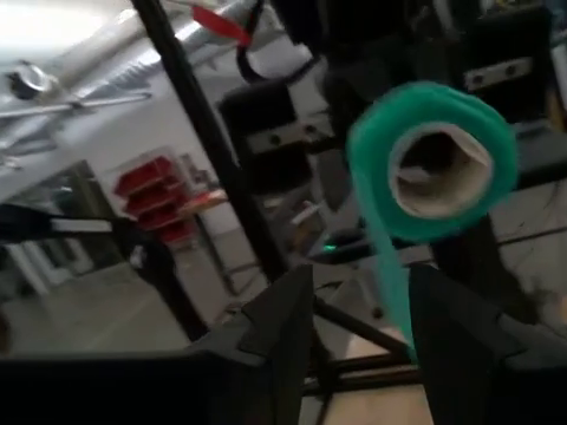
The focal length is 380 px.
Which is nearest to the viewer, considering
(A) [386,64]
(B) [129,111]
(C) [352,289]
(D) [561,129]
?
(A) [386,64]

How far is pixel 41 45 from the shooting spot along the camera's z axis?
162.05 inches

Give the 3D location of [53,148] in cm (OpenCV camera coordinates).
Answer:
(-298.3, -84.1, 526.5)

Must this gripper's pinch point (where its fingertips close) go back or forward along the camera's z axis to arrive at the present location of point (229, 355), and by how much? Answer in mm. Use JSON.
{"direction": "back", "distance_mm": 49}

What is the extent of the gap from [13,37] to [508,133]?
187.71 inches

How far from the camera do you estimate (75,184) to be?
5.374 meters

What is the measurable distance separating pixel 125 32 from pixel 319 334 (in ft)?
15.026

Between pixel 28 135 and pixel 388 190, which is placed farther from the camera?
pixel 28 135

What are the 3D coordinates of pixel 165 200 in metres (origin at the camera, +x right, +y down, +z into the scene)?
(-1.569, -0.167, 5.336)

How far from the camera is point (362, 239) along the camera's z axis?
1105mm

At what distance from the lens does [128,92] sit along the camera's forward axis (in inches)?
200.13

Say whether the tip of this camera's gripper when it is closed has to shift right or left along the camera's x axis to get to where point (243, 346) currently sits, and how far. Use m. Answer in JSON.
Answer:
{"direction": "left", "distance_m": 0.027}

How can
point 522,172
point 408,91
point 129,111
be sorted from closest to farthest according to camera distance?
point 408,91 < point 522,172 < point 129,111

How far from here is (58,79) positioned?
4.623m

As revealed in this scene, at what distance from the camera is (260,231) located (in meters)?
0.680

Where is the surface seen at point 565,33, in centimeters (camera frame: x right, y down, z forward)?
(301.2, -191.8, 378.3)

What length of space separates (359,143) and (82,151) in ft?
19.185

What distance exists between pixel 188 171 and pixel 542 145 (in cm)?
475.3

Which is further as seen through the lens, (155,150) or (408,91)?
(155,150)

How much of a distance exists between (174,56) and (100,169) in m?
5.232

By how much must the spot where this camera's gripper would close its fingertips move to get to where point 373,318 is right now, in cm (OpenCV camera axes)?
(51.0, 59.8, 207.7)

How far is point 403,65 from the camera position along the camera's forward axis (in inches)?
7.78

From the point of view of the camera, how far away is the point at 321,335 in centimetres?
75.2

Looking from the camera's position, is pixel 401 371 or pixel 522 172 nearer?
pixel 401 371

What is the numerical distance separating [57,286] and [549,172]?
6.115 meters

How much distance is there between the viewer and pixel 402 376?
0.701m

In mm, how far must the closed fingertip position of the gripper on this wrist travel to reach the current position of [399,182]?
38
